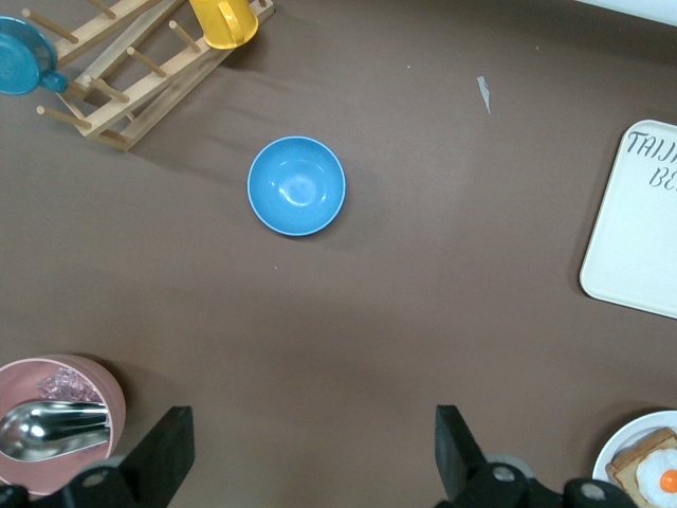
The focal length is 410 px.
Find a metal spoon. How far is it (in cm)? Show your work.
Position in the image: (38, 429)
Edge pixels: (55, 401), (55, 456)
Span in the image = 456 - 401 = 55 px
Physical span ≈ 7.7 cm
Depth = focal length · physical span / span in the image = 410 · 7.7 / 55 = 57.4 cm
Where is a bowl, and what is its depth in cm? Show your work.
Position in the image: (297, 179)
Edge pixels: (296, 135), (296, 235)
Span in the image = 235 - 135 = 100 px
Physical span ≈ 13.7 cm
Depth = focal length · physical span / span in the image = 410 · 13.7 / 100 = 56.2 cm
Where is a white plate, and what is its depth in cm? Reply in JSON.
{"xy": [640, 428], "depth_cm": 60.6}
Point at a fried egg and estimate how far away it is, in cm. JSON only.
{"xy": [657, 470], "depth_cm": 59.2}
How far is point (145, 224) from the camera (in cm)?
61.9
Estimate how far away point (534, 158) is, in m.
0.591
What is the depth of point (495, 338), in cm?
61.8
